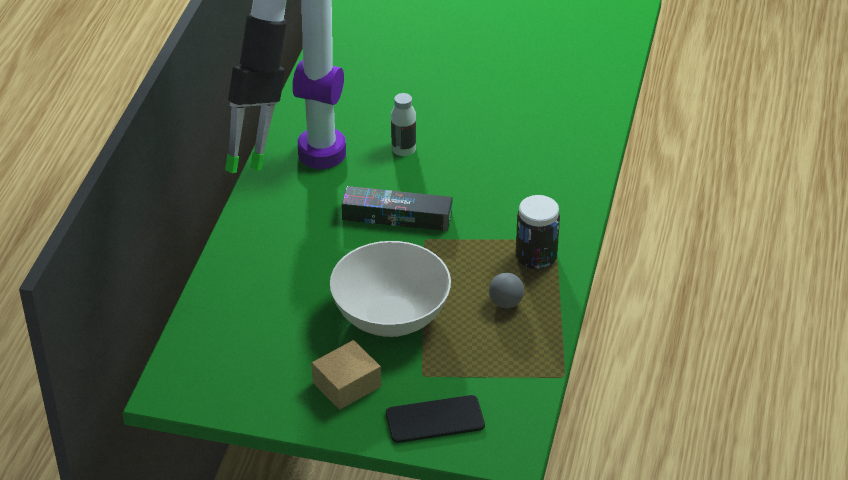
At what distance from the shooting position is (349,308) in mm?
2799

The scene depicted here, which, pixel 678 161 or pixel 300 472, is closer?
pixel 300 472

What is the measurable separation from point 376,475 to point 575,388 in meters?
0.487

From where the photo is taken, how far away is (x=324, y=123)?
119.49 inches

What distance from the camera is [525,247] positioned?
286.3 cm

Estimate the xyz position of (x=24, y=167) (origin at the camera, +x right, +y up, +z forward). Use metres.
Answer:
(-0.984, 0.178, 4.338)

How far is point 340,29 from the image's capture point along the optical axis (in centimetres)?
339.3

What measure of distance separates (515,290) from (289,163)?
0.533 meters

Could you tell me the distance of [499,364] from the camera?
2.734 meters

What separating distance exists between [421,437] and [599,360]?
4.238ft

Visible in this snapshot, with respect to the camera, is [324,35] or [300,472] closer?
[324,35]

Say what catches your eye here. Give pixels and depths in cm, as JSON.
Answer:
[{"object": "ball", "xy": [506, 290], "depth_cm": 278.7}, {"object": "bottle", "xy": [403, 126], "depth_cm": 306.5}]

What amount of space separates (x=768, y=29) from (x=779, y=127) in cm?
42.4

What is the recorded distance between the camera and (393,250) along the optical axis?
284.4 centimetres

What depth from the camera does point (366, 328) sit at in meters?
2.723

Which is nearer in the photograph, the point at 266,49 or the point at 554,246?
the point at 266,49

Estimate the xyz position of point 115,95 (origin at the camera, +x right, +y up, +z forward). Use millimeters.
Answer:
(-797, 373, 4551)

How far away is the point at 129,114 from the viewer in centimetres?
281.1
